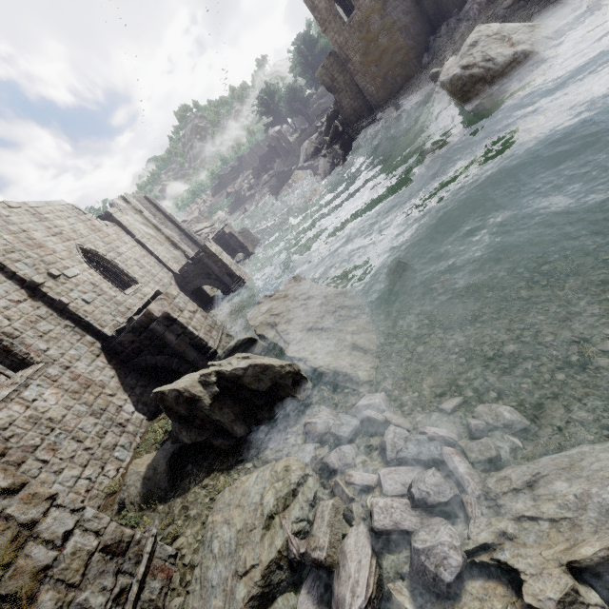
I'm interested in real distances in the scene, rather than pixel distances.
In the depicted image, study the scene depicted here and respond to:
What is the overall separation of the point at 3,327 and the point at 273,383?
856 cm

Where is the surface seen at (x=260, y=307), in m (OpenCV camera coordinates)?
(-1.95, 0.15, 13.42)

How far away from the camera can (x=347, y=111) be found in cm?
3475

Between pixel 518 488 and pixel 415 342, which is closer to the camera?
pixel 518 488

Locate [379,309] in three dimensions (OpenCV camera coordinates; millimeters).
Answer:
(2355, 165, 9602)

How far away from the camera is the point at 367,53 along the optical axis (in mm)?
27484

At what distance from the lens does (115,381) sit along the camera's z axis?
36.1 feet

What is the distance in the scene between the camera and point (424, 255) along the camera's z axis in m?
10.6

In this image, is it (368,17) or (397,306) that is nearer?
(397,306)

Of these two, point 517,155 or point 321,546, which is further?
point 517,155

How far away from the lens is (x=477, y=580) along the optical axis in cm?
347

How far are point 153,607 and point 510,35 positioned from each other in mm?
22897

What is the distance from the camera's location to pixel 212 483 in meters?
7.04

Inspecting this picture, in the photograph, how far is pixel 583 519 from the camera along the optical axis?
318cm

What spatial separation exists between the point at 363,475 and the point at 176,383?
506 centimetres

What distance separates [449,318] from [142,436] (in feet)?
33.6

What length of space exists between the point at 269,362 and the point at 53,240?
1291 centimetres

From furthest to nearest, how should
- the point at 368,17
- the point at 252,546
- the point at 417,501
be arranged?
the point at 368,17
the point at 252,546
the point at 417,501

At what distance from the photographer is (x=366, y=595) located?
3.76 metres

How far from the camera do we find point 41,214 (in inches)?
567

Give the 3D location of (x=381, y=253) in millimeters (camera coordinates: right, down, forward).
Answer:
(3064, -2036, 12180)

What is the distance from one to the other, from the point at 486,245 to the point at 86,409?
42.9 ft

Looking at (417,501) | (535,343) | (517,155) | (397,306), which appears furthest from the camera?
(517,155)
